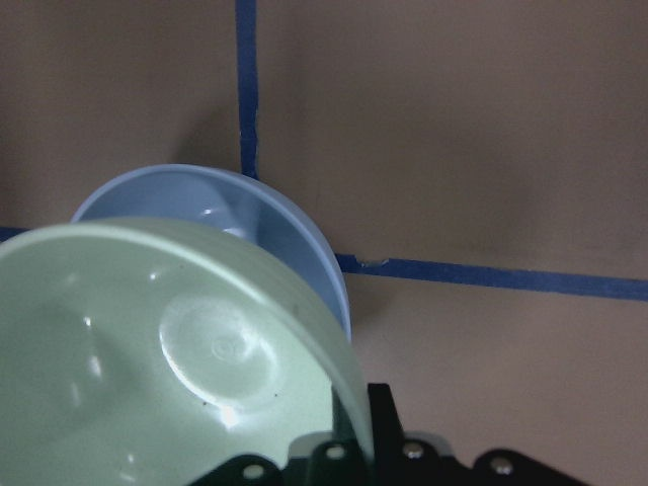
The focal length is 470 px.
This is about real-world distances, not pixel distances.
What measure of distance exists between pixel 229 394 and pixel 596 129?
18.6 cm

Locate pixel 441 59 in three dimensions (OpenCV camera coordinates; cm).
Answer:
(4.9, -7.8, 19.9)

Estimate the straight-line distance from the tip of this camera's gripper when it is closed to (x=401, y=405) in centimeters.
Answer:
10.0

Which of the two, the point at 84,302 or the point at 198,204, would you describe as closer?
the point at 84,302

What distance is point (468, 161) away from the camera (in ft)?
0.68

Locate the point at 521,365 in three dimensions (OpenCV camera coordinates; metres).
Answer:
(0.095, 0.059, 0.229)

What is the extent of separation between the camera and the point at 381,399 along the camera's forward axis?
0.14 m

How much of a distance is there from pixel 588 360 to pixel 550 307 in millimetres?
33

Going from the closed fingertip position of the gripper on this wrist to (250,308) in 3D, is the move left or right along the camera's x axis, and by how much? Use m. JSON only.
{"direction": "left", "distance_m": 0.040}

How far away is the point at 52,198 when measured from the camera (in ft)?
0.87

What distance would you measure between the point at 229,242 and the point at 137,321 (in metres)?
0.06

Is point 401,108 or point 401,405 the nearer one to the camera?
point 401,108

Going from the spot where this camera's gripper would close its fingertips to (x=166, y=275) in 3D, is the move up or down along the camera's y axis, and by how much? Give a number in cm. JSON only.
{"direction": "up", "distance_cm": 4.6}

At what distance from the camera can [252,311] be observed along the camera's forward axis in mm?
179

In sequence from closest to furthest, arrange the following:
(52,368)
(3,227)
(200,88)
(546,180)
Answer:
1. (52,368)
2. (546,180)
3. (200,88)
4. (3,227)

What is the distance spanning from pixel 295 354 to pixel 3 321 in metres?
0.10

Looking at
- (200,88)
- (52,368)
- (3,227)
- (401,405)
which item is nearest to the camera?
(52,368)

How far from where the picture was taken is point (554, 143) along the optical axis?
19.8 centimetres

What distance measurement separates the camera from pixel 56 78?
9.54 inches

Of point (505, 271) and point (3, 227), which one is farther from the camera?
point (3, 227)

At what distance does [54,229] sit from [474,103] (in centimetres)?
16.5

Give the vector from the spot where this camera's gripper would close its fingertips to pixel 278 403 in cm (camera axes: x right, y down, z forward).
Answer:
(-3.1, 0.6, 2.8)

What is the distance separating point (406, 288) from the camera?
9.10 inches

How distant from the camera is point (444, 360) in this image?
0.780 ft

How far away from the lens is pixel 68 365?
0.558ft

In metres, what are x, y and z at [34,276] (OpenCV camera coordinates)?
(-0.089, 0.010, 0.144)

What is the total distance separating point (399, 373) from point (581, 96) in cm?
15.3
